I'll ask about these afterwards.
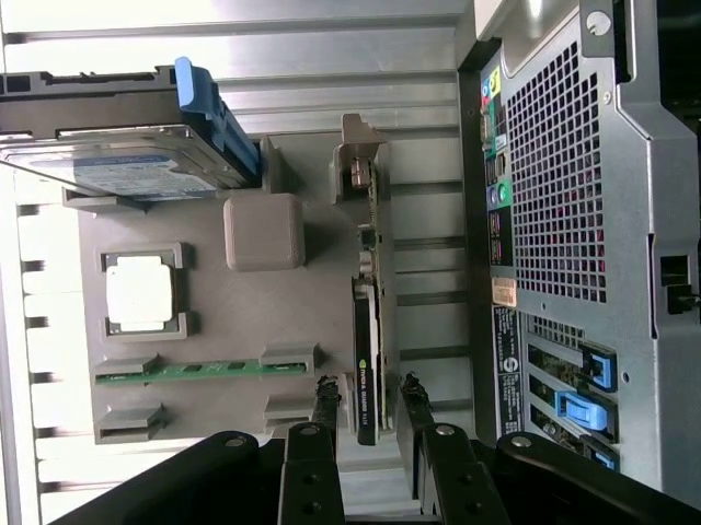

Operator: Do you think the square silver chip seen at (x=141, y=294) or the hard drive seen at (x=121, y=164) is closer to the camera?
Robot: The hard drive
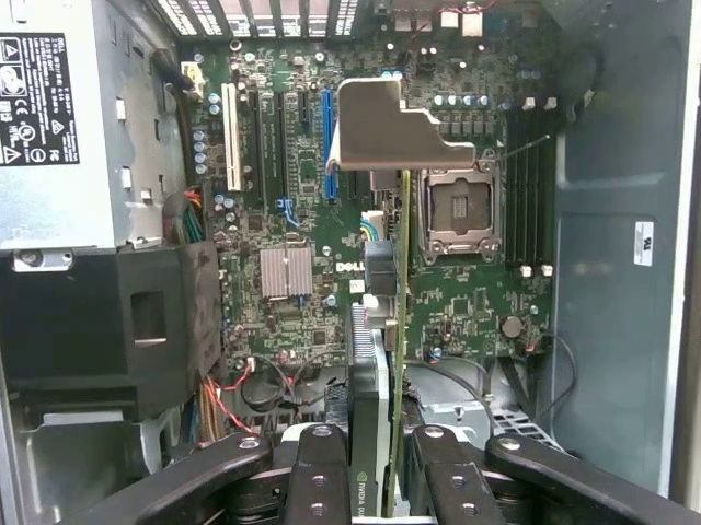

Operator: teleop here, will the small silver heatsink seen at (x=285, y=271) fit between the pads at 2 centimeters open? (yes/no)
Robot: No
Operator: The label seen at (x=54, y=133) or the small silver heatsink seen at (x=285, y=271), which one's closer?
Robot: The label
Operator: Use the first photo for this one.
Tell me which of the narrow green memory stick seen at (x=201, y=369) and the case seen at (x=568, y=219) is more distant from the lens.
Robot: The narrow green memory stick
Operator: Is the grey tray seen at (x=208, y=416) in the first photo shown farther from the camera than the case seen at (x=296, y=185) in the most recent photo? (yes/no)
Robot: No
